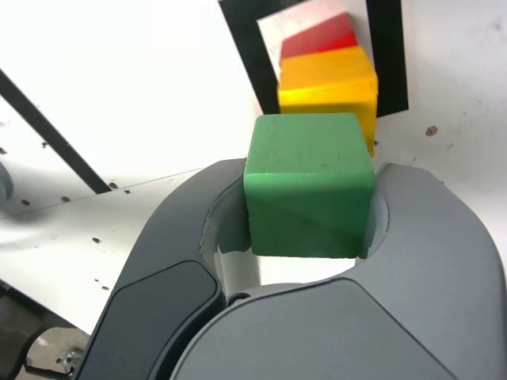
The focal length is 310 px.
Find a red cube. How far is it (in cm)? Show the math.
Location: (318, 35)
Edge pixels: (281, 46), (353, 28)
Span in the image = sqrt((353 - 281)^2 + (46 - 28)^2) = 74 px
Physical span: about 4.3 cm
Depth = focal length * physical span / span in the image = 310 * 4.3 / 74 = 18.0 cm
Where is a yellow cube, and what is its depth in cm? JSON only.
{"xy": [328, 84], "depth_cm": 12.7}
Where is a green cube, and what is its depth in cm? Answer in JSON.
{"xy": [309, 183], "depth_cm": 9.2}
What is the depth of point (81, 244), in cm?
37.1
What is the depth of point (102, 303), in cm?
47.8
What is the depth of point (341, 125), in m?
0.111
